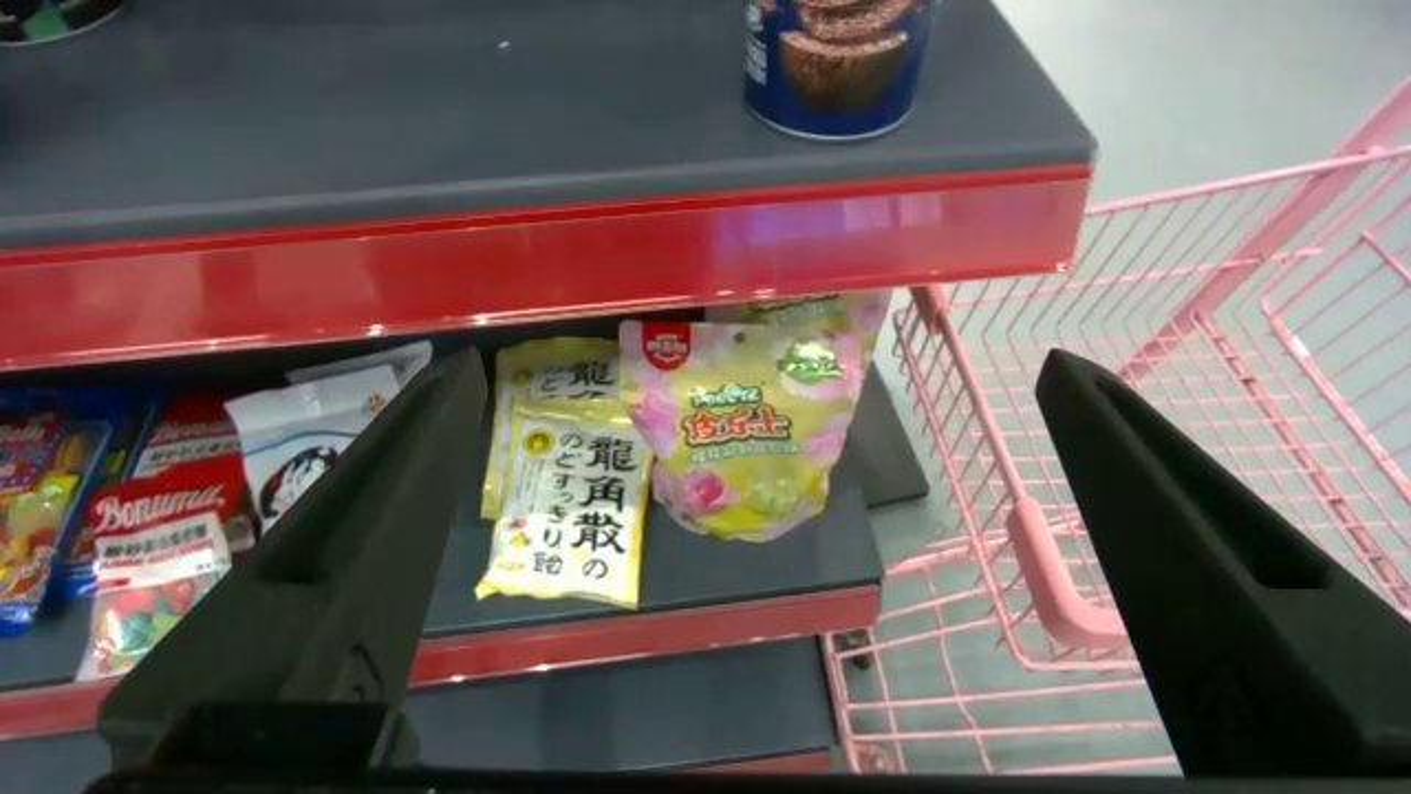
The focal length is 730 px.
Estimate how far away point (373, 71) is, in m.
0.295
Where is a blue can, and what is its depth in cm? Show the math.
Position in the image: (838, 54)
Endpoints: (746, 70), (920, 70)
Apparent span = 920 - 746 = 174 px
Actual span ≈ 6.0 cm
Distance = focal length × actual span / apparent span = 730 × 6.0 / 174 = 25.2 cm
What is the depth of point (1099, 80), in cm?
205.1
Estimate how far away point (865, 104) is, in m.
0.248
